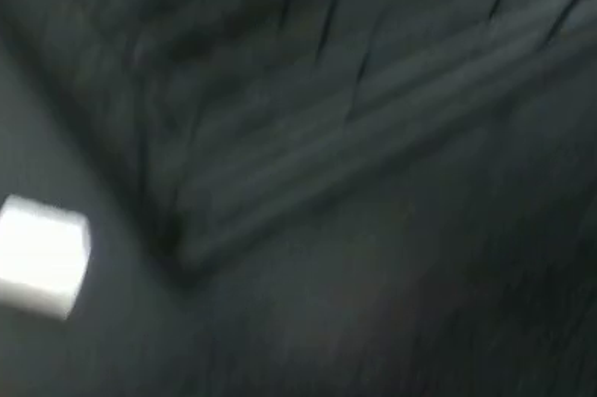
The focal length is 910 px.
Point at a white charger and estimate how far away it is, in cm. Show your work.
Position in the image: (40, 246)
Opposite edges: (21, 308), (50, 206)
Size in the image = sqrt((50 - 21)^2 + (308 - 206)^2) = 106 px
Physical size: about 5.1 cm
Depth = focal length * physical size / size in the image = 910 * 5.1 / 106 = 43.8 cm
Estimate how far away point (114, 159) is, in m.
0.445
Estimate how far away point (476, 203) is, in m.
0.457
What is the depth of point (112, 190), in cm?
44.0
